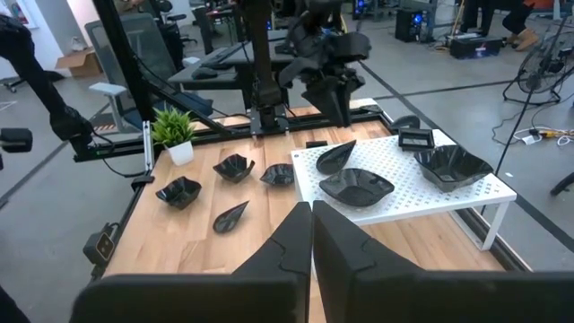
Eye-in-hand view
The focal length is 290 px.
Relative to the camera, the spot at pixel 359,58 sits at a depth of 1.5 ft.
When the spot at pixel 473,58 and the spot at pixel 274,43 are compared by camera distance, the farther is the spot at pixel 473,58.
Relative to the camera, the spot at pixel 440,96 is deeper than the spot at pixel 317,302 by 8.2 ft.
